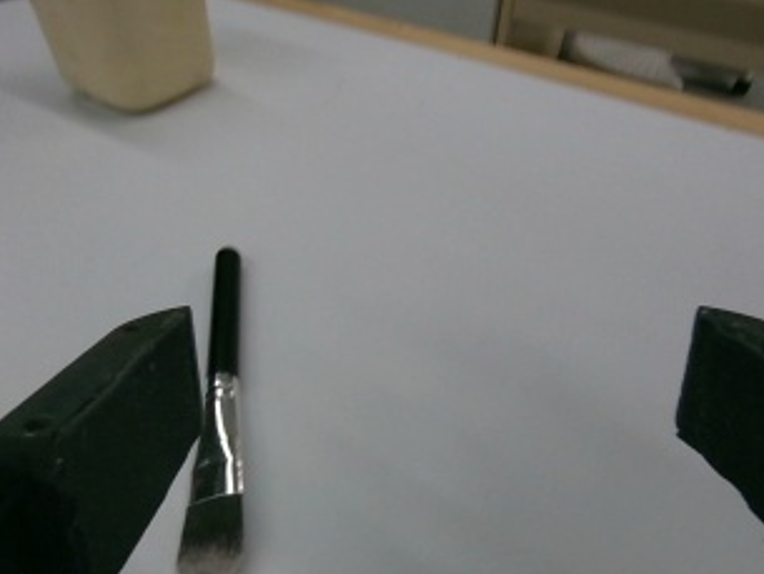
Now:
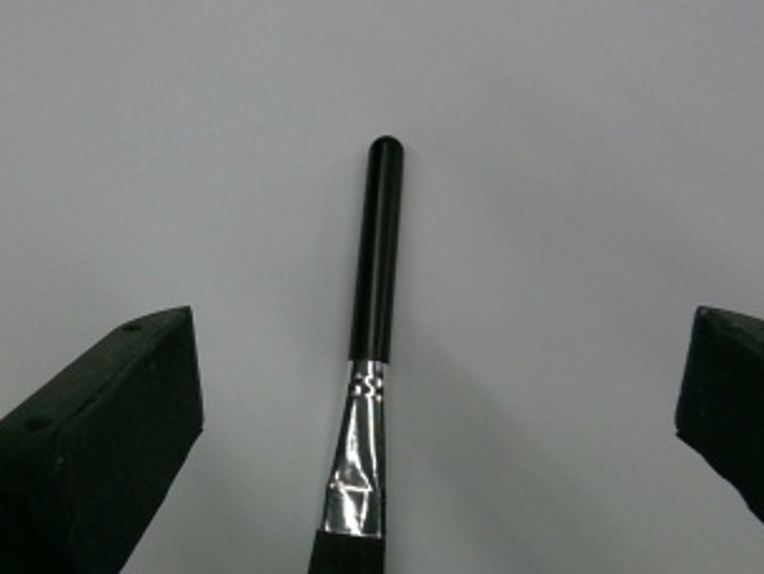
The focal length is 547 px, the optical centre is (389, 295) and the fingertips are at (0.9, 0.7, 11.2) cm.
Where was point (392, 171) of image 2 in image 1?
[233, 267]
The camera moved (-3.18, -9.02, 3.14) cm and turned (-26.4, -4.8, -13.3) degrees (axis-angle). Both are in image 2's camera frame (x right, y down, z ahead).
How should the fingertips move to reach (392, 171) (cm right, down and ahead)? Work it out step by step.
In image 1: (233, 267)
Lens distortion: small
Without the rotation = (233, 267) rotated by (26.4, 4.8, 13.3) degrees = (305, -44)
Parallax in y = -44 - 171 = -215 px
Pixels from centre = -44 - 295 = -339 px
Depth = (focal length * move down - pixels from centre * move ahead) / parallax = (547 * (-9.02) - (-339) * 3.14) / (-215) = (-4933.94 - (-1064.46)) / (-215) = -3869.48 / (-215) = 18.0 cm
Right of the camera = (x - centre x) * depth / focal length = (392 - 389) * 18.0 / 547 = 0.1 cm
Down from the camera = (y - centre y) * depth / focal length = (171 - 295) * 18.0 / 547 = -4.1 cm
Offset = (right, down, depth) - fingertips = (0.1, -4.1, 18.0) - (0.9, 0.7, 11.2) = (-0.8, -4.8, 6.8) cm
Between the fingers? no
